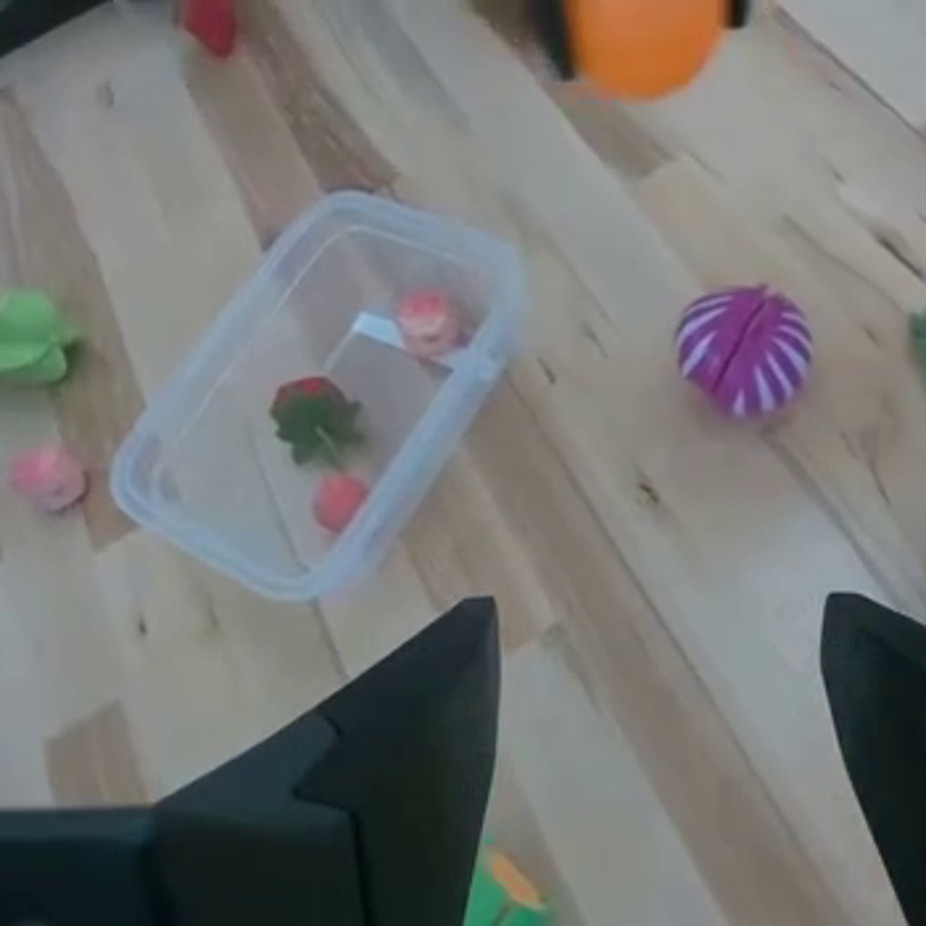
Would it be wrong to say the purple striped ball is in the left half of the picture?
yes
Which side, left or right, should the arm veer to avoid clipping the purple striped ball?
left
